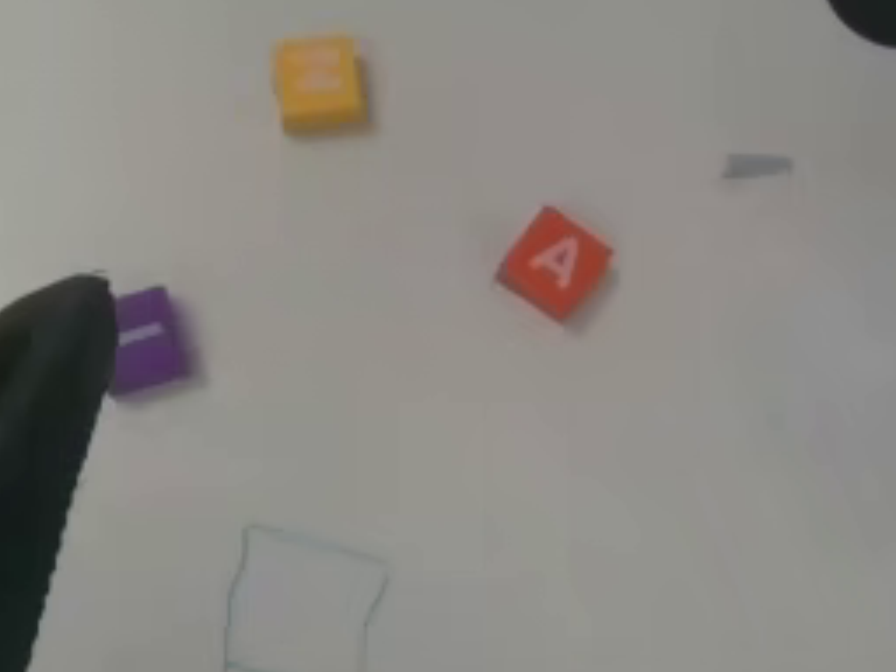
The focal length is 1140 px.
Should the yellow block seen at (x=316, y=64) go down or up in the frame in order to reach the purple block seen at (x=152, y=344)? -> down
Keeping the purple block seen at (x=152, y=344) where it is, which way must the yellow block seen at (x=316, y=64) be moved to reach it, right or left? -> left
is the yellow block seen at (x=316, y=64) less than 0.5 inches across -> no
